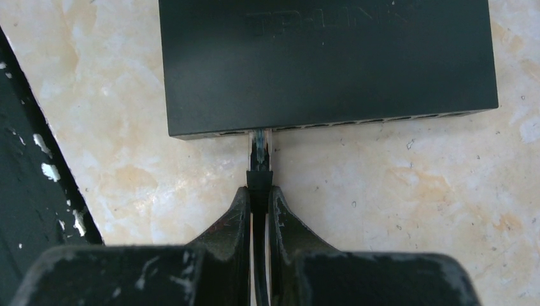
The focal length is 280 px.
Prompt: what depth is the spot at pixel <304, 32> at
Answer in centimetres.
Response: The camera is separated from the spot at pixel <304, 32> by 12.6cm.

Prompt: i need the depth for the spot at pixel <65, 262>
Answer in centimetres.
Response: The depth of the spot at pixel <65, 262> is 3.3cm.

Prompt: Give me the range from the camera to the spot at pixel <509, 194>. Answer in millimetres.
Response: The camera sees the spot at pixel <509, 194> at a depth of 156mm.

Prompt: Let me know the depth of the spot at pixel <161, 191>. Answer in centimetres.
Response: The z-distance from the camera to the spot at pixel <161, 191> is 15.2cm.

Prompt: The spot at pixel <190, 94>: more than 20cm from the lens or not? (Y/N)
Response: N

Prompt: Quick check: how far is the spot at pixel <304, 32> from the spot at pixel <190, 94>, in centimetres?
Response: From the spot at pixel <304, 32> to the spot at pixel <190, 94> it is 6.0cm.

